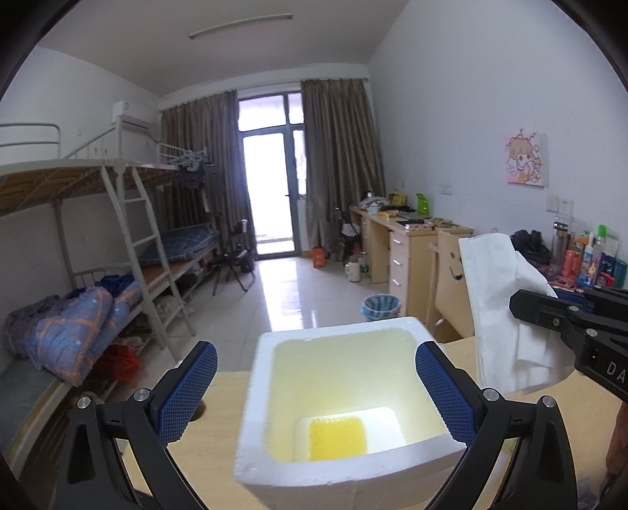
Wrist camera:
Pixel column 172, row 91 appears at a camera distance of 2.56 meters.
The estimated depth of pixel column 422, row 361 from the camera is 0.10 meters.
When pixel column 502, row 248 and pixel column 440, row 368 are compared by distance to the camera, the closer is pixel column 440, row 368.
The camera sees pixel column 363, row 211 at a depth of 2.61 meters.
